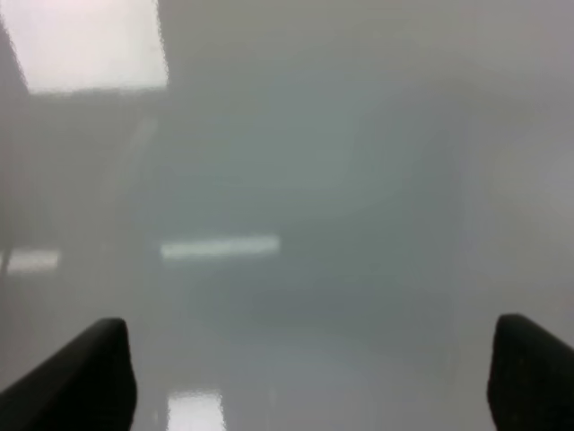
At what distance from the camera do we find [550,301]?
0.987 feet

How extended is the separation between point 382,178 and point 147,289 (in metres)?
0.138

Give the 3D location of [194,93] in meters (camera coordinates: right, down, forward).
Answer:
(-0.048, -0.062, 0.276)

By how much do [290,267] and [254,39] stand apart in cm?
11.8

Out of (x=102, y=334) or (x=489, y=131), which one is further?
(x=489, y=131)

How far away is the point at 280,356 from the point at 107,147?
5.57 inches

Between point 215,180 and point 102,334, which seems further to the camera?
point 215,180

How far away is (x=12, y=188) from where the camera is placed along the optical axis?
0.894 ft

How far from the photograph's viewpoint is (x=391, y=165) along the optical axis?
29.3cm

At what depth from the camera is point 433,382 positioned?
303mm

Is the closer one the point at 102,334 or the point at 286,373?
the point at 102,334

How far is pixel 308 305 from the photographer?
0.971ft

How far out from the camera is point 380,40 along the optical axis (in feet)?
0.917

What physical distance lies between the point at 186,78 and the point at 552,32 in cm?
18.1

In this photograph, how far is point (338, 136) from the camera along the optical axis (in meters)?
0.288

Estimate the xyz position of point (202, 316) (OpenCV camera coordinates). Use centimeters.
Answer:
(-4.6, 5.3, 29.2)

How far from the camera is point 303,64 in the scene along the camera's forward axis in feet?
0.915

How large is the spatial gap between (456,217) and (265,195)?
10.4cm

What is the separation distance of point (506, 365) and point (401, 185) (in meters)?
0.190

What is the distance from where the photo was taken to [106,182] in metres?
0.279

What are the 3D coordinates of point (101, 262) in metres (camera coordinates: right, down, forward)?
(-0.097, 0.024, 0.284)
